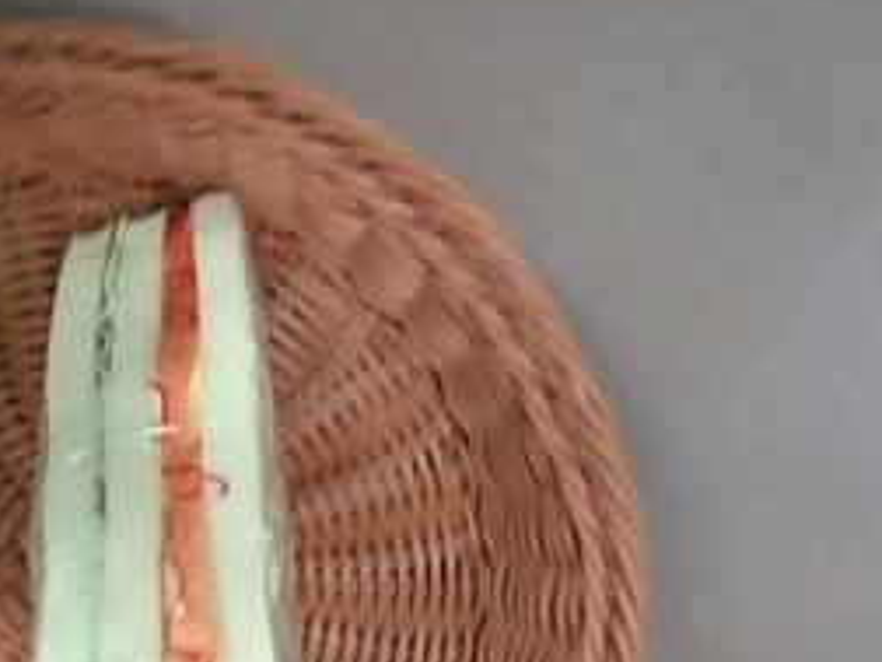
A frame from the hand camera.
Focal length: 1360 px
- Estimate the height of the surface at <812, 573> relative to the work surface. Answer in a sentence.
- It's 0 millimetres up.
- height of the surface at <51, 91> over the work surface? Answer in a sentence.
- Its height is 45 millimetres.
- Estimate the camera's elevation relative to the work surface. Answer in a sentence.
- The camera is at 372 millimetres.
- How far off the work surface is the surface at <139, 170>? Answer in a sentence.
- Its height is 25 millimetres.
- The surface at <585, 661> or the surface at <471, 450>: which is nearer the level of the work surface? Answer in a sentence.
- The surface at <471, 450> is lower.
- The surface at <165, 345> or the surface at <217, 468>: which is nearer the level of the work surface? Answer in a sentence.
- It's the surface at <165, 345>.
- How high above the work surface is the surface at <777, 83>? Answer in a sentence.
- It's 0 millimetres up.
